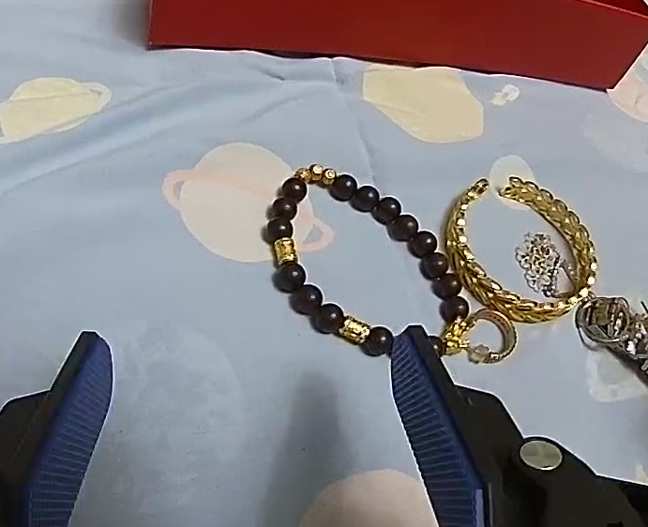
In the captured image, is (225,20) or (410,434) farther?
(225,20)

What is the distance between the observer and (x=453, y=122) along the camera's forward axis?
225 mm

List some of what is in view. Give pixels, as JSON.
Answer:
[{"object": "dark bead bracelet", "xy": [357, 264]}]

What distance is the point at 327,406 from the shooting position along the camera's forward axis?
0.15 meters

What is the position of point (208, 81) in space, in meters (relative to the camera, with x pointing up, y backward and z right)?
(0.065, -0.198, -0.041)

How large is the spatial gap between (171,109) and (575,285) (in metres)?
0.16

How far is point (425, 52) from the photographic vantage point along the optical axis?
230 mm

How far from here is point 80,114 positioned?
0.17 m

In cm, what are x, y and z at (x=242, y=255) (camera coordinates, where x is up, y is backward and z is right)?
(0.2, -16.8, -2.4)

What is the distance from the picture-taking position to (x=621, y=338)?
191 mm

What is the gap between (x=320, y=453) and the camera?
0.479 feet

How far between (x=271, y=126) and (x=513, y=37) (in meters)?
0.12

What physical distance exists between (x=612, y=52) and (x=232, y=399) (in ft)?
0.79

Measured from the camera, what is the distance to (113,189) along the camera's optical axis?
0.540 ft

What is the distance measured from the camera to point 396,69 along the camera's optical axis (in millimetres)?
232

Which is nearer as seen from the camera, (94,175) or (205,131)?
(94,175)

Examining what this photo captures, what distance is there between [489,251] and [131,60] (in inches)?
5.69
